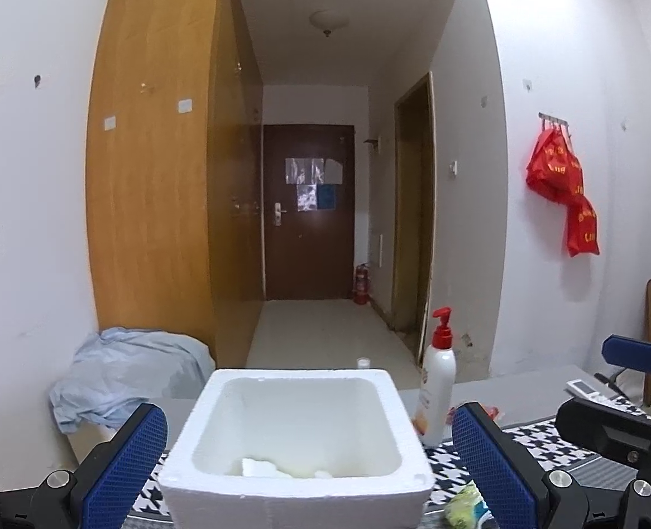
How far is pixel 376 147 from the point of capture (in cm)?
352.0

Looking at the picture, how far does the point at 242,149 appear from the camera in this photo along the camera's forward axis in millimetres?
2300

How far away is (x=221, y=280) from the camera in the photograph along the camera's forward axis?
5.270 ft

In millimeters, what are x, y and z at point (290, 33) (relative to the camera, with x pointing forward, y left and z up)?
(2394, 264, 1944)

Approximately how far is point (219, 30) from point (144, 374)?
1.553 metres

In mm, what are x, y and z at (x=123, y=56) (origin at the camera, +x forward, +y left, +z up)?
(1173, 899, 999)

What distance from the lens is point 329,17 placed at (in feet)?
6.875

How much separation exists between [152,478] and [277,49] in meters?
3.293

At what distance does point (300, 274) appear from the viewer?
3990 mm

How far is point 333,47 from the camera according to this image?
105.36 inches

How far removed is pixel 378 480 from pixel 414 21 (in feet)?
9.263

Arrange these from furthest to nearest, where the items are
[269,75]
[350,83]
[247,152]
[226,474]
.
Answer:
[350,83], [269,75], [247,152], [226,474]

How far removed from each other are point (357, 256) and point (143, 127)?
3052 millimetres

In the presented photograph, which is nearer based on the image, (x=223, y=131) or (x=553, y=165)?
(x=553, y=165)

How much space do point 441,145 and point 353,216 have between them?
201.8 centimetres

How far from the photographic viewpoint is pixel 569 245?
1.369 metres

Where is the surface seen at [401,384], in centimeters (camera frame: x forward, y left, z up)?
(205.2, -49.2, -75.3)

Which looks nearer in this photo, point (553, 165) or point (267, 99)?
point (553, 165)

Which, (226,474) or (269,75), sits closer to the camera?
(226,474)

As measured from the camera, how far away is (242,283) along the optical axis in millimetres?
2268

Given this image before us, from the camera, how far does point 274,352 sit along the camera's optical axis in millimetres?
2531

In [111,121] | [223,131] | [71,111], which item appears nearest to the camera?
[71,111]

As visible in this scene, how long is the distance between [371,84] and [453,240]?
102.31 inches
